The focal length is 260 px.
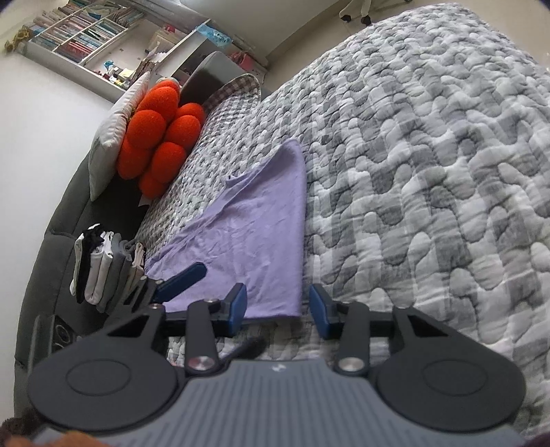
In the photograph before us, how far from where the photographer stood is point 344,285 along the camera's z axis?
0.152 m

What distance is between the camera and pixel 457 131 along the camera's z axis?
0.125 m

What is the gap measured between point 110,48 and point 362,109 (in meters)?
2.148

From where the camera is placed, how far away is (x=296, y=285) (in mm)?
170

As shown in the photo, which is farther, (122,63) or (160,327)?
(122,63)

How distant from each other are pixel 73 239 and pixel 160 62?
1.056 metres

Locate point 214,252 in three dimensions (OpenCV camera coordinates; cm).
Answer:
(-7.1, 2.7, 28.7)

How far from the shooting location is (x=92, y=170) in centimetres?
72.0

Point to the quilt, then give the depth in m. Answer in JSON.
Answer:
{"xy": [429, 172], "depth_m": 0.133}

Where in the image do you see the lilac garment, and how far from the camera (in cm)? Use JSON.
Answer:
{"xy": [254, 237], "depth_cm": 23.2}

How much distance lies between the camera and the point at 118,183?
901 mm

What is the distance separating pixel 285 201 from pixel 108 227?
0.934 meters

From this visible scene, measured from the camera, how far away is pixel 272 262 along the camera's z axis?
0.198 meters

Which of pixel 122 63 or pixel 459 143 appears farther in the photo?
pixel 122 63

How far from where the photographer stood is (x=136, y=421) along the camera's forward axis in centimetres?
3.2

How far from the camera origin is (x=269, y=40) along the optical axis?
184.7 centimetres

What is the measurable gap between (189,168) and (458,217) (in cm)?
57.6

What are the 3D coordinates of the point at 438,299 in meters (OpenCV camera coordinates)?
(0.080, 0.035, 0.104)
